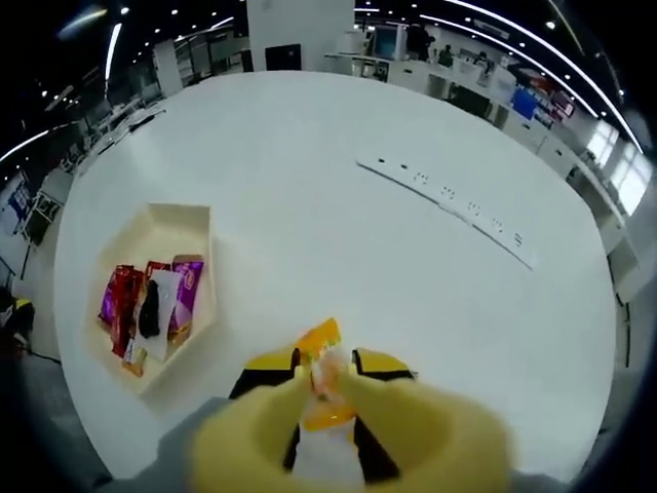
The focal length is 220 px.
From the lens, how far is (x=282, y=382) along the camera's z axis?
7.1 centimetres

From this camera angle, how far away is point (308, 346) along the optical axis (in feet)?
0.403

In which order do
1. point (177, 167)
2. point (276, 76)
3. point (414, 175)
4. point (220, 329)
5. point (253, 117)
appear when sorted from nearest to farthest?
1. point (220, 329)
2. point (414, 175)
3. point (177, 167)
4. point (253, 117)
5. point (276, 76)

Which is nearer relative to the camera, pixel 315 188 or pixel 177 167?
pixel 315 188

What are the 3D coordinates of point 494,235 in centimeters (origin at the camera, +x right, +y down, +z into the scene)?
(21.4, -1.7, 21.6)

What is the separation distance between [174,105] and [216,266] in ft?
3.390

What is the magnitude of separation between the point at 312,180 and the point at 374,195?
79 millimetres

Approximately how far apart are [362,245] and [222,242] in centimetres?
14.4

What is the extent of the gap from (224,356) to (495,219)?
354 millimetres

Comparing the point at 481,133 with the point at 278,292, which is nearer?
the point at 278,292

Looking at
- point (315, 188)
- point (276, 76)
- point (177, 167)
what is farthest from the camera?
point (276, 76)

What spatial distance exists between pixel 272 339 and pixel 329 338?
0.055 meters

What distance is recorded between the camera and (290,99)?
0.469m

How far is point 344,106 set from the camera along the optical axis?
0.428 meters

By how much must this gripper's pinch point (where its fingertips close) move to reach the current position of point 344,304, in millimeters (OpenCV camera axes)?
(3, -10, 46)

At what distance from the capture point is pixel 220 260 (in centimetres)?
19.6

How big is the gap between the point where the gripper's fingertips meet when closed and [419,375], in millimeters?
77

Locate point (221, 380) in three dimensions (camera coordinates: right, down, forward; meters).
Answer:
(-0.084, 0.105, 0.134)

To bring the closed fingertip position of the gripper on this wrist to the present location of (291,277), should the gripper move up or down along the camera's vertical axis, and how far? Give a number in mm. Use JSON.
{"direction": "up", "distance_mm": 30}

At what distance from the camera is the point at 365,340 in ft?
0.514

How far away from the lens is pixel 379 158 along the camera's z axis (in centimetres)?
29.1

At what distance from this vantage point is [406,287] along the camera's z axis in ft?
0.598

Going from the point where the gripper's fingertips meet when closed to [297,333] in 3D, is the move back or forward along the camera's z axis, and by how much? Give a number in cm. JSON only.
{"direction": "forward", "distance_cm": 3.2}

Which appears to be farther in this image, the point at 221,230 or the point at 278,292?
the point at 221,230

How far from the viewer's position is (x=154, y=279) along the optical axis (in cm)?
15.2

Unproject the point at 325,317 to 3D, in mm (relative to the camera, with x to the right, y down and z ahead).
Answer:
(-1, 55, 168)

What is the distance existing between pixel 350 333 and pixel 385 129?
1.187ft
